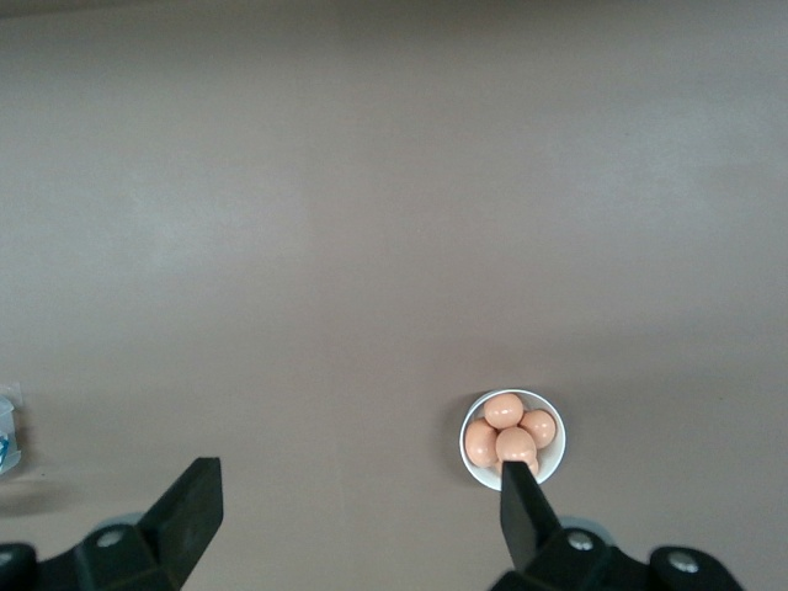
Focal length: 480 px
Input: From the egg at (505, 406), is the gripper toward the right or left edge of the image?
Output: left
Input: From the white bowl at (550, 456), in which camera directions and by how much does the egg at (505, 406) lie? Left/right, up/down, forward/back please. (in m) No need to be exact.
Output: left: 0.05 m; up: 0.06 m; back: 0.01 m
